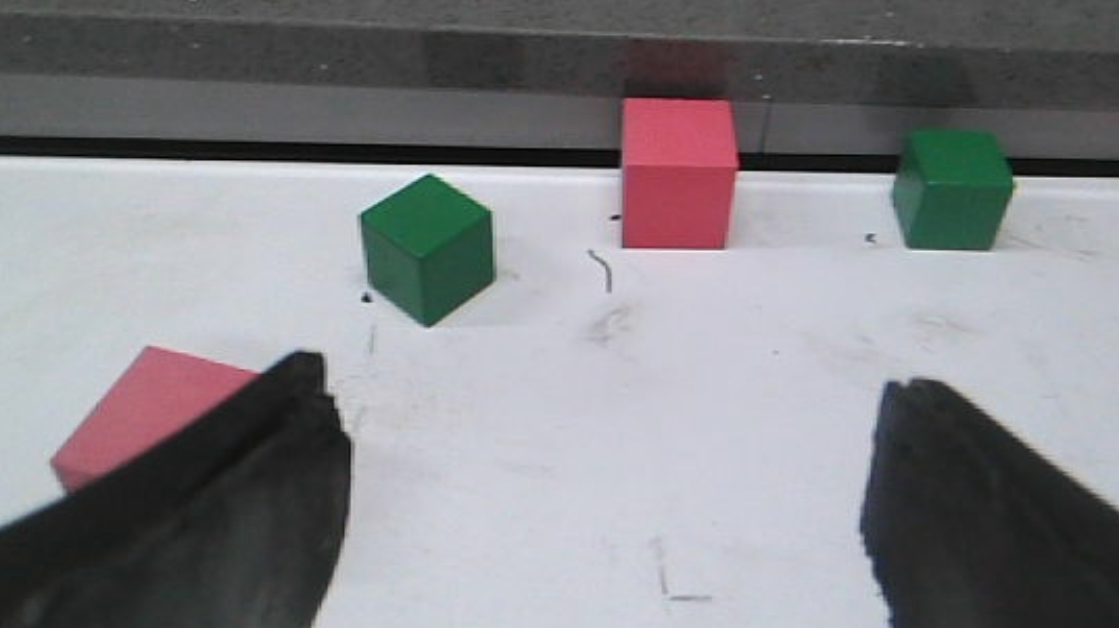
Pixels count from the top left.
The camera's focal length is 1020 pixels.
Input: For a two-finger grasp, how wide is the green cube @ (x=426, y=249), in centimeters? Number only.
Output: 7.3
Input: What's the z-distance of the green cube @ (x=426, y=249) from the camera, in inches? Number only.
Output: 19.1
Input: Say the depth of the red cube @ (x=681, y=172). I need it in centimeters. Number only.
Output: 52.8
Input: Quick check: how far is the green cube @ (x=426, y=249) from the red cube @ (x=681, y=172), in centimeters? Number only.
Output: 13.6
